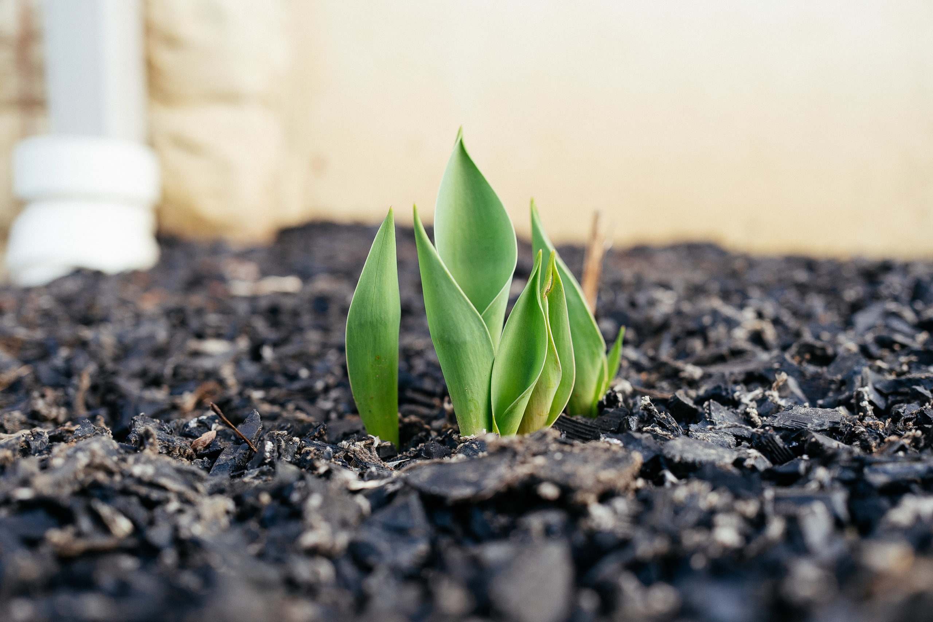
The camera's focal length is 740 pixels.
Wider than 50 mm? I mean the white pipe cap near (81, 208).
Yep
I'm about to grab the tulip leaf near (376, 337). How wide is it?
From the image, the width of the tulip leaf near (376, 337) is estimated at 15 mm.
Let me know the depth of the thin dried stem near (593, 262).
Relative to the camera, the thin dried stem near (593, 262) sits at a depth of 303 mm.
How long is the young plant near (467, 284), as best you can tell?
Lengthwise, the young plant near (467, 284) comes in at around 88 mm.
Estimate depth: the tulip leaf near (376, 337).
Measured from the camera, the tulip leaf near (376, 337) is 220 mm away.
